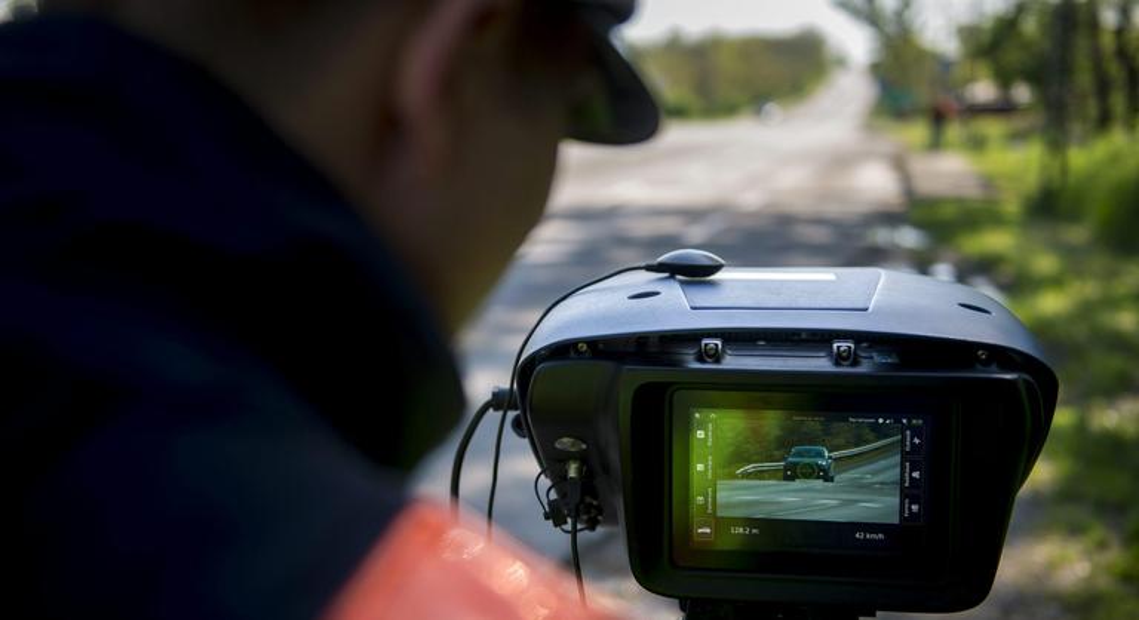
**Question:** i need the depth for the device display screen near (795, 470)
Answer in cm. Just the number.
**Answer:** 125.7

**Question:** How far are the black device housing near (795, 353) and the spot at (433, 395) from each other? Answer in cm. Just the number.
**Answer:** 45.0

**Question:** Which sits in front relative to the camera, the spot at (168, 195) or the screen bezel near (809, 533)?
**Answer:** spot at (168, 195)

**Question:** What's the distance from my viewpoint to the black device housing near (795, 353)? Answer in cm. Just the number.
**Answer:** 122.5

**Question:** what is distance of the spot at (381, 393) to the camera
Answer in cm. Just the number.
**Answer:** 79.2

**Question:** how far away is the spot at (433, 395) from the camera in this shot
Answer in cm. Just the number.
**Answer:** 81.0

